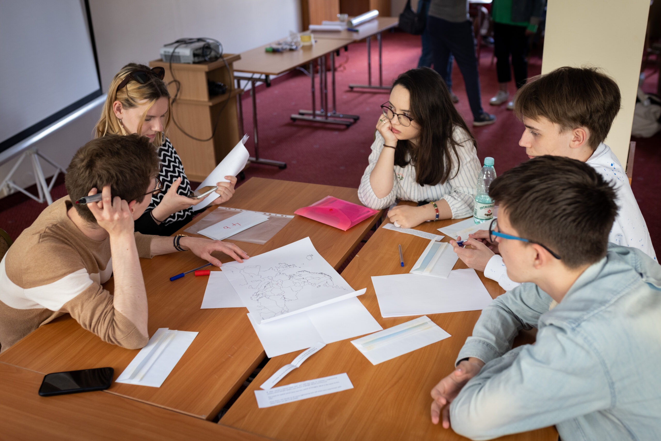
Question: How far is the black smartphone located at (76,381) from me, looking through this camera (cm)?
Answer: Roughly 170.4 cm.

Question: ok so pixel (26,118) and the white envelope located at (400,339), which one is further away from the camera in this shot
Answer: Pixel (26,118).

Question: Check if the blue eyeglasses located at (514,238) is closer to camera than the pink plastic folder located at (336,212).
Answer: Yes.

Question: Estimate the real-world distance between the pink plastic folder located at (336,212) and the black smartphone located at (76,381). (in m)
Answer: Roughly 0.967 m.

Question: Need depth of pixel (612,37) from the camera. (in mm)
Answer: Roughly 2849 mm.

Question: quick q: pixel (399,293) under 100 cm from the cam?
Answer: No.

